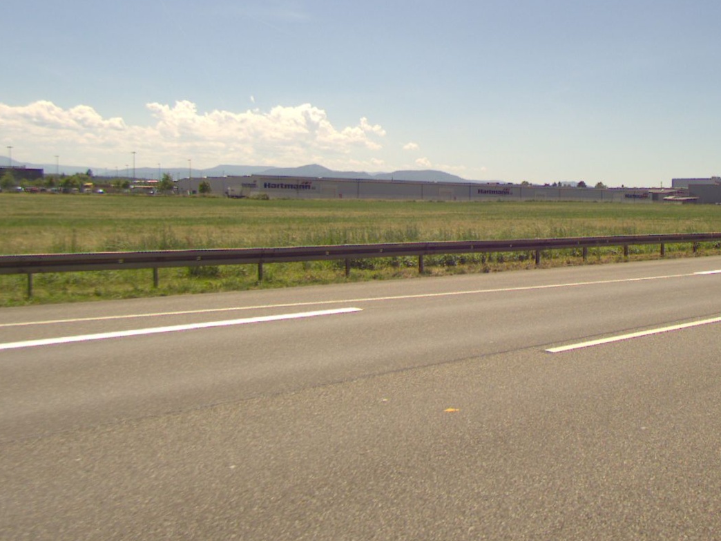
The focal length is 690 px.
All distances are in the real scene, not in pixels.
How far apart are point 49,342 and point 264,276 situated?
6236mm

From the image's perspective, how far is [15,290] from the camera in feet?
42.8

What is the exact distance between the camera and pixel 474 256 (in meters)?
19.2

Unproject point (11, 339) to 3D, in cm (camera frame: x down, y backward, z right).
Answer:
(69, -833, -376)

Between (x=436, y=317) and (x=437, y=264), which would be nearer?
(x=436, y=317)

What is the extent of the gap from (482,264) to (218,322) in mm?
8198

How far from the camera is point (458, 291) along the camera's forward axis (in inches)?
468

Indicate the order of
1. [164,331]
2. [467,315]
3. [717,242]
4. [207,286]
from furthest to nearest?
1. [717,242]
2. [207,286]
3. [467,315]
4. [164,331]

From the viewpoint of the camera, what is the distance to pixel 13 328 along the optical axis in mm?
9125

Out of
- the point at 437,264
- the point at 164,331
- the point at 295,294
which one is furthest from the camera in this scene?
the point at 437,264

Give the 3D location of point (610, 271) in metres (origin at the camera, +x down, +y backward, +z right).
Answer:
(0.05, -15.26, 5.77)

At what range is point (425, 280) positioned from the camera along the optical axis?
1387 centimetres

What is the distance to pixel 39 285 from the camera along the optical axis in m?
14.5

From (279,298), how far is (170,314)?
74.0 inches

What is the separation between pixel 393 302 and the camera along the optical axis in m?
10.8

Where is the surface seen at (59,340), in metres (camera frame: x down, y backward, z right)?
(0.71, -8.20, -3.22)

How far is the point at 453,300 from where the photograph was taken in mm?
10927

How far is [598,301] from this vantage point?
10.4 meters

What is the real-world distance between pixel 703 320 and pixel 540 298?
281 centimetres

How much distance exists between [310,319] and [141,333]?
2.02m

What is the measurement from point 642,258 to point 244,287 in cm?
1181

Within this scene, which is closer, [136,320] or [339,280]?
[136,320]

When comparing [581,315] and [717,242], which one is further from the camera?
[717,242]
